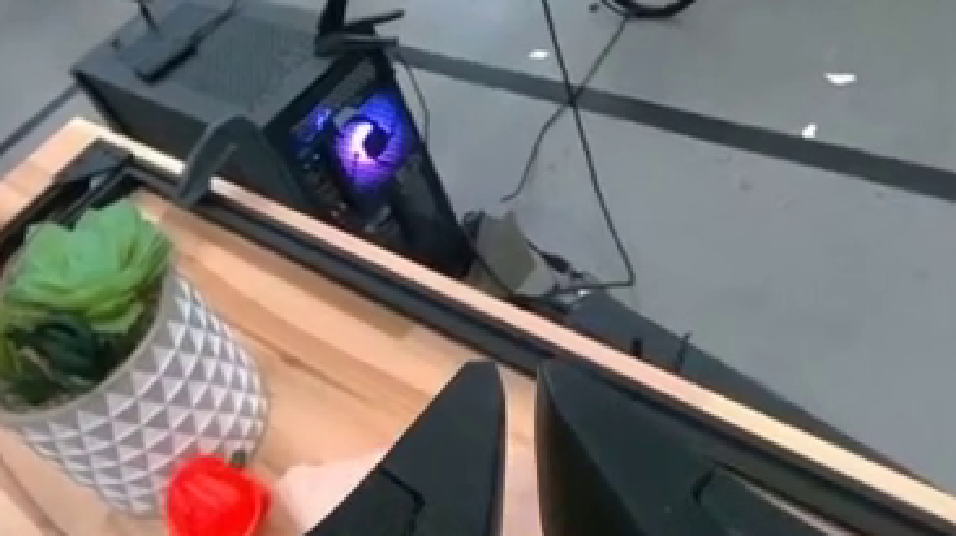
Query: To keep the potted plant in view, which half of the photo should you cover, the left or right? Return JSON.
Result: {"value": "right"}
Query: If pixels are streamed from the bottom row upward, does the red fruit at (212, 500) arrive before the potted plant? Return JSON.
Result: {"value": "yes"}
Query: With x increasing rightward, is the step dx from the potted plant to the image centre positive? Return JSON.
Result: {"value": "yes"}
